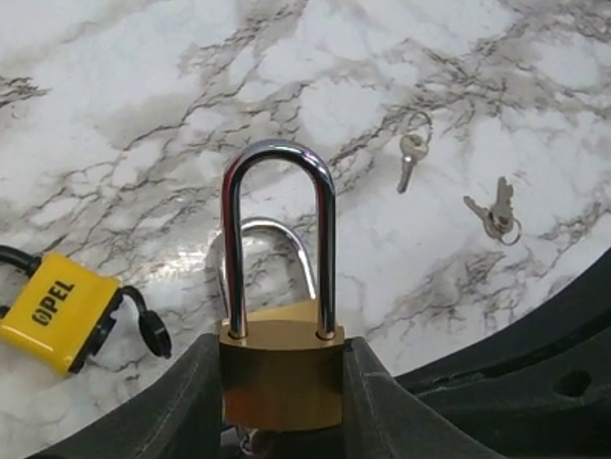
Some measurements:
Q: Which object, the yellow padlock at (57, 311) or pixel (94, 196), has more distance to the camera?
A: Pixel (94, 196).
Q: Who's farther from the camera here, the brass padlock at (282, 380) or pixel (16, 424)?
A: Pixel (16, 424).
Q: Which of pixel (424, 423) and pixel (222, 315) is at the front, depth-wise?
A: Pixel (424, 423).
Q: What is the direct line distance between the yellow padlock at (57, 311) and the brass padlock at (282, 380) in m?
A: 0.153m.
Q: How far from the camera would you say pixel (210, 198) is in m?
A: 0.329m.
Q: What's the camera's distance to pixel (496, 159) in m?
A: 0.441m.
